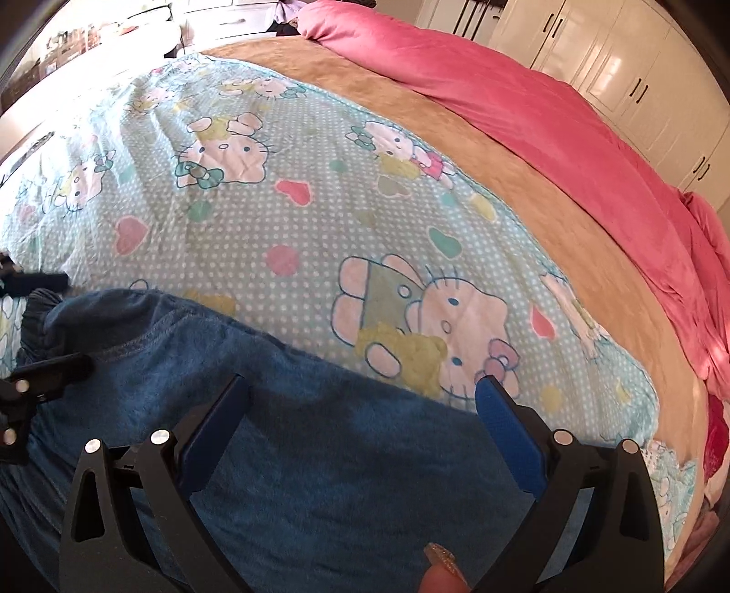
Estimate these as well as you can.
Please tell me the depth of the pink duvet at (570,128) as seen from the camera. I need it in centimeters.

30.2

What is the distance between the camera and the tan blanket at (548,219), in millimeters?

270

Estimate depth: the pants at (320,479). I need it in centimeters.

10.1

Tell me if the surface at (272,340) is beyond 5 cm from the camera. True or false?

True

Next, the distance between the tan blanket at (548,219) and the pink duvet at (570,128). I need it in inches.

9.2

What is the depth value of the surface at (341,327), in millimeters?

149

